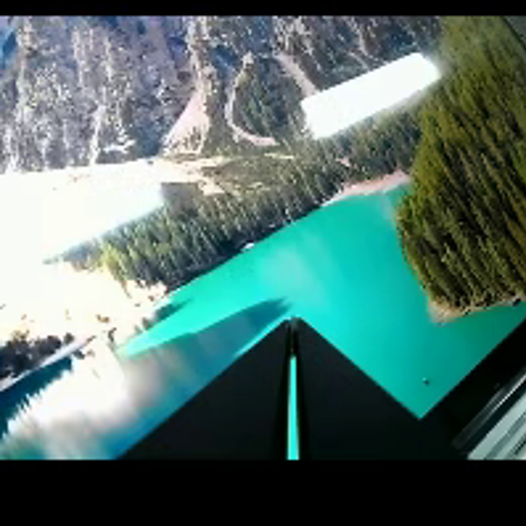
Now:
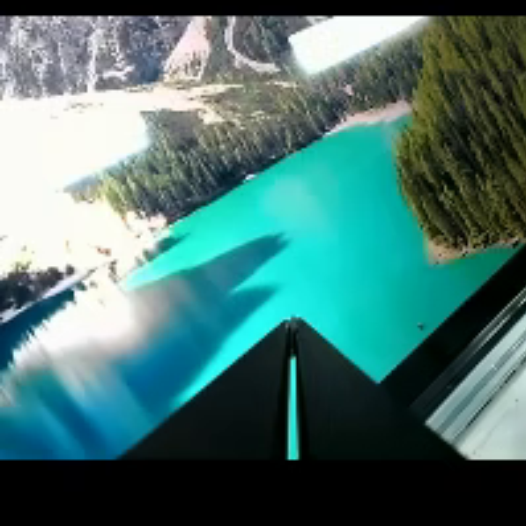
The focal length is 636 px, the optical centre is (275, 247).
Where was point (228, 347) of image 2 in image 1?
hidden
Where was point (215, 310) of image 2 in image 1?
hidden
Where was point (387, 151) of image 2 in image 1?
[385, 218]
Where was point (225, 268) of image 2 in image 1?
[231, 332]
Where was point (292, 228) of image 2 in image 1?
[296, 293]
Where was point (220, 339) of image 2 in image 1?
hidden
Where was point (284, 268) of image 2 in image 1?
hidden
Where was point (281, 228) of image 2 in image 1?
[286, 293]
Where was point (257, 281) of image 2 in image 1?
hidden
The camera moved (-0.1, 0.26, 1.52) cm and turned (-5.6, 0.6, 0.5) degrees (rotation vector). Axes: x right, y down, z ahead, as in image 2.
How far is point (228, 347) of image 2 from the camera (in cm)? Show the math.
Same point in image 1: hidden, so can't triangulate
Depth ≈ 55.7 cm
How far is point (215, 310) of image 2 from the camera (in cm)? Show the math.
Same point in image 1: hidden, so can't triangulate
Depth ≈ 56.0 cm
